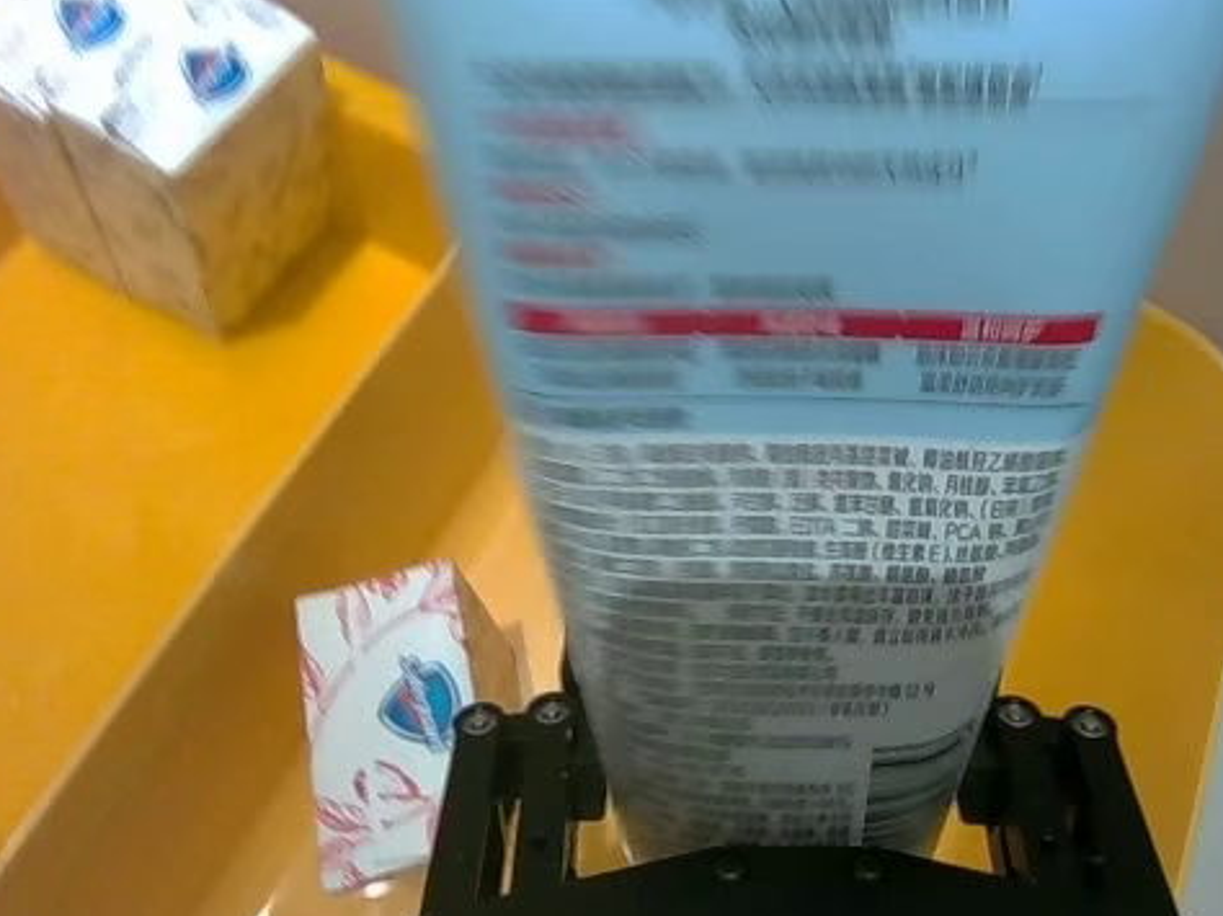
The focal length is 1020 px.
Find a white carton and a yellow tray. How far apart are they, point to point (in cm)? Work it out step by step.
White carton: pixel (197, 148), depth ~ 25.5 cm
Yellow tray: pixel (156, 912), depth ~ 23.5 cm
Offset across the image ~ 18.5 cm
Depth offset = 25.5 - 23.5 = 2.0 cm
Distance = sqrt(offset across the image**2 + depth offset**2) = sqrt(18.5**2 + 2.0**2) = 18.6 cm
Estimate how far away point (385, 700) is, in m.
0.210
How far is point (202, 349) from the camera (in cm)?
33.6
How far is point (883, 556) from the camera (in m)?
0.092
